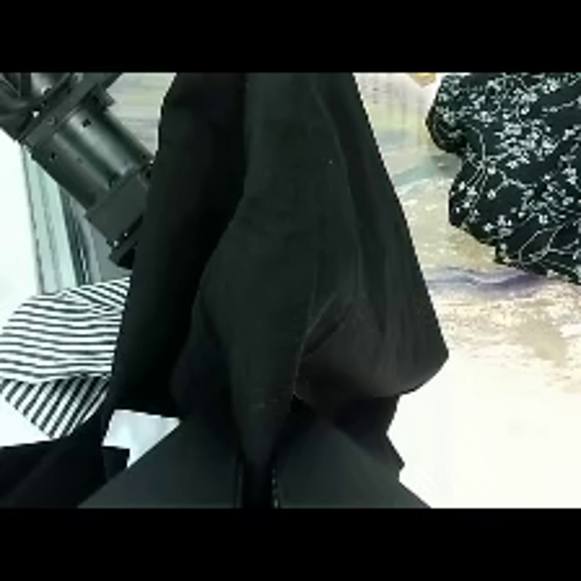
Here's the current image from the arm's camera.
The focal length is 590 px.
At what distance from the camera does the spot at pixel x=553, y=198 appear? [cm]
About 53.8 cm
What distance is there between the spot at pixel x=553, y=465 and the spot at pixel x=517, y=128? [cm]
About 32.9 cm
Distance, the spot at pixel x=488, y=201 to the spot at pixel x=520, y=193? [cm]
About 2.7 cm
